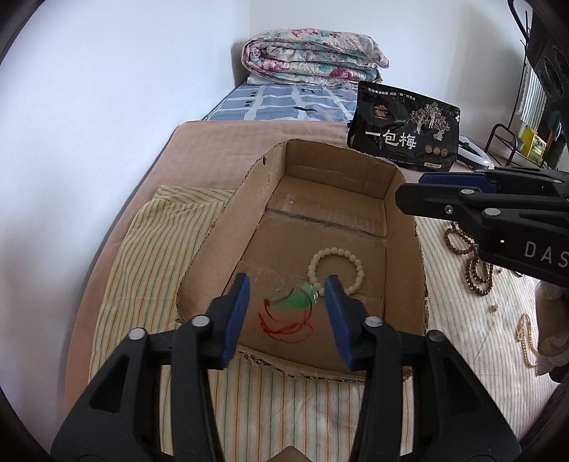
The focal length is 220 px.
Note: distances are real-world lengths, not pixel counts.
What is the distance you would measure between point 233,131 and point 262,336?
0.428m

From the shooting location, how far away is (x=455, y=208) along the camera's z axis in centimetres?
7.9

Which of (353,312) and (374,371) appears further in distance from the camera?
(353,312)

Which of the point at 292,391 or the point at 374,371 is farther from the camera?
the point at 292,391

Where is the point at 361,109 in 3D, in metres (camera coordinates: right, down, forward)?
(0.135, -0.203, 0.334)

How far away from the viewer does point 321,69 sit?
0.876m

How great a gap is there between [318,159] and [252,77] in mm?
905

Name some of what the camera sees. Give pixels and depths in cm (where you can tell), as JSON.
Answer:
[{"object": "shallow cardboard box", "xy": [320, 199], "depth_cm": 28.8}, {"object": "black snack bag", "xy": [404, 132], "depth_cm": 34.5}, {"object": "brown bead strand", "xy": [473, 259]}, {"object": "pale pearl strand", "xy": [526, 338]}, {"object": "red cord", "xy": [290, 313]}, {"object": "striped cloth", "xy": [149, 270], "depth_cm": 20.8}]

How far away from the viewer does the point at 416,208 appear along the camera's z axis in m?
0.107

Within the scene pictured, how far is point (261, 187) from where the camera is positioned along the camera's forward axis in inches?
10.08

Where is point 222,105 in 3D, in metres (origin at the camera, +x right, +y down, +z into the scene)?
(-0.228, -0.433, 0.694)

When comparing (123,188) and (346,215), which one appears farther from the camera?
(123,188)

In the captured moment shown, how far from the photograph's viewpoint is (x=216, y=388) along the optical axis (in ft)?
0.457

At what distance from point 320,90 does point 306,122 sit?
489 millimetres

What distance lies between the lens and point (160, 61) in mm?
315

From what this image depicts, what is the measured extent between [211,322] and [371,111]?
0.398 meters

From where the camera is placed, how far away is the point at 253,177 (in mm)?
234

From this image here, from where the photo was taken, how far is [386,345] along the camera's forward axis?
61mm
